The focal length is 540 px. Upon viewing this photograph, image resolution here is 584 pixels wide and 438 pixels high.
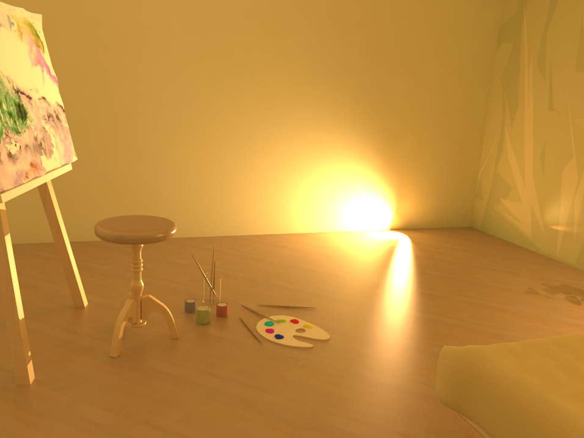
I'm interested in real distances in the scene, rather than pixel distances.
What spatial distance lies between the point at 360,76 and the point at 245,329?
252 centimetres

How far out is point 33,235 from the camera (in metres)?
3.78

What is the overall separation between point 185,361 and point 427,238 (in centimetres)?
283

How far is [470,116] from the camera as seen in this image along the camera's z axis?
4.80m

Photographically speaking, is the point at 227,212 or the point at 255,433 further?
the point at 227,212

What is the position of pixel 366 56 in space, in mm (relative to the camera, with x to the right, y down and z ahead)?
(600, -1304, 4323)

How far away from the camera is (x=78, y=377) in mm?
2135

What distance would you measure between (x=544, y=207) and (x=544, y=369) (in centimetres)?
305

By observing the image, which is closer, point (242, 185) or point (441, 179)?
point (242, 185)

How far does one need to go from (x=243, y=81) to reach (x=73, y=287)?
6.68ft

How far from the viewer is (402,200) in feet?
15.6

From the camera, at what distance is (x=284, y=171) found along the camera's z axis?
4.32 m

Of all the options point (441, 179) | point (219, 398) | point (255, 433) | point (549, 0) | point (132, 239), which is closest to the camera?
point (255, 433)

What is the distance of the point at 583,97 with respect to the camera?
391 cm

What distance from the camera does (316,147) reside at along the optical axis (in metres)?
4.36

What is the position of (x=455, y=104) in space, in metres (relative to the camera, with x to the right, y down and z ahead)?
(1.43, -1.00, 4.72)

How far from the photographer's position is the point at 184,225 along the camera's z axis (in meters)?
4.14

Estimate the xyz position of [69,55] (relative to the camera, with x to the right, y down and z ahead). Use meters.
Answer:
(-1.48, -1.09, 3.59)

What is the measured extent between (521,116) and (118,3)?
3246mm

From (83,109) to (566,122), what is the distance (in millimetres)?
3515

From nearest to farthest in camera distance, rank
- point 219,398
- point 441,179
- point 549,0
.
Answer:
1. point 219,398
2. point 549,0
3. point 441,179

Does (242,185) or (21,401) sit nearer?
(21,401)

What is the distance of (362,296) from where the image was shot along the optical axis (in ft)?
10.4
